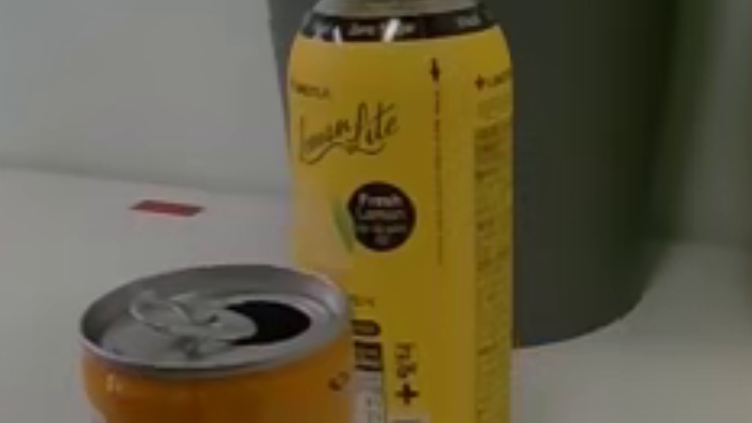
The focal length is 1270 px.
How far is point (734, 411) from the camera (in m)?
0.48
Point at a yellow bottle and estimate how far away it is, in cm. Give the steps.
Position in the image: (395, 111)
Endpoints: (295, 214), (511, 214)
Apparent span = 511 - 295 = 216 px
True span ≈ 6.1 cm
Distance = focal length × true span / apparent span = 1270 × 6.1 / 216 = 35.9 cm
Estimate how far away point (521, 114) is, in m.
0.49
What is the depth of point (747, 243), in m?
0.65
